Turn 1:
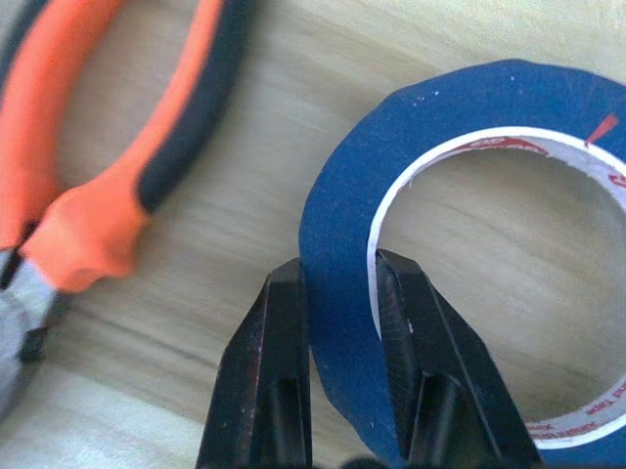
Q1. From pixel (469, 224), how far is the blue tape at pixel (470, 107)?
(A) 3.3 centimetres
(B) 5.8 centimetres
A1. (A)

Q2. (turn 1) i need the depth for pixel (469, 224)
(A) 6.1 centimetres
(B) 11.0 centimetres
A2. (B)

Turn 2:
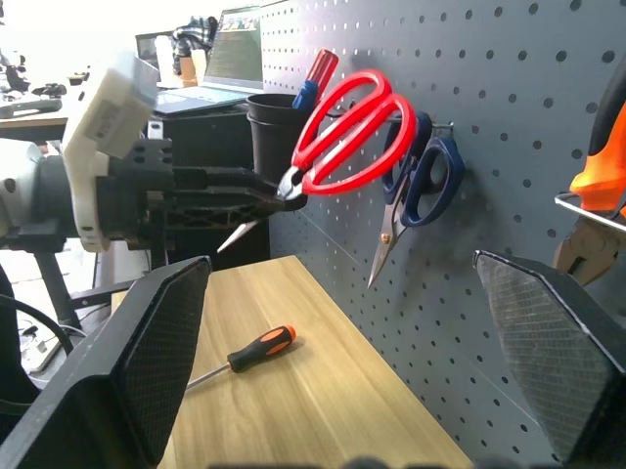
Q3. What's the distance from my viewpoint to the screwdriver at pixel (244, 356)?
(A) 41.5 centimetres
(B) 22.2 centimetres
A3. (A)

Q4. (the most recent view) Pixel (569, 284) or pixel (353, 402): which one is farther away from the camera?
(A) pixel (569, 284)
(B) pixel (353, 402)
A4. (B)

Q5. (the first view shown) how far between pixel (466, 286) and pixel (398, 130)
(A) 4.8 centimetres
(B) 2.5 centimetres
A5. (A)

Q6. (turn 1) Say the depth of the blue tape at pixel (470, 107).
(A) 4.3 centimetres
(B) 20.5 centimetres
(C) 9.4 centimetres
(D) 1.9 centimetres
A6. (C)

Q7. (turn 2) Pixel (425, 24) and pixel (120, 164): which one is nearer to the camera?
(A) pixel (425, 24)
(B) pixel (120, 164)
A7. (B)

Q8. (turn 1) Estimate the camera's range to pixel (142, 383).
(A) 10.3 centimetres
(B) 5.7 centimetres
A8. (A)

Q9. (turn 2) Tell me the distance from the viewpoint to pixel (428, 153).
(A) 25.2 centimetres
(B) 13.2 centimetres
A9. (A)

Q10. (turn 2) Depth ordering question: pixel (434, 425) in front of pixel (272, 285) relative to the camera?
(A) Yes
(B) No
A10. (A)

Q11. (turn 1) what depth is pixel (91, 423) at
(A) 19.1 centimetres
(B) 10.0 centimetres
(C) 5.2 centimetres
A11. (B)

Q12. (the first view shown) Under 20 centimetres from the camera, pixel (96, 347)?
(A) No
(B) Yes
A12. (B)

